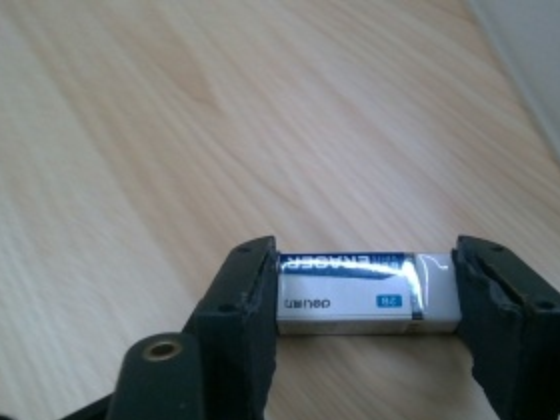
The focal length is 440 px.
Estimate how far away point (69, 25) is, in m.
0.172
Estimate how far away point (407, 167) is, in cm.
13.4
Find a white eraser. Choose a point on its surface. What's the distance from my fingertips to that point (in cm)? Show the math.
Where the fingertips would meet: at (365, 265), depth ≈ 11.2 cm
White eraser: at (351, 295), depth ≈ 8.9 cm
Ahead = object depth - fingertip depth = 8.9 - 11.2 = -2.3 cm
Right of the fingertips ≈ -0.5 cm
Down from the fingertips ≈ 0.5 cm
Total distance = sqrt(ahead^2 + right^2 + down^2) = sqrt((-2.3)^2 + (-0.5)^2 + 0.5^2) = 2.4 cm
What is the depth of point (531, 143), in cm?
13.9
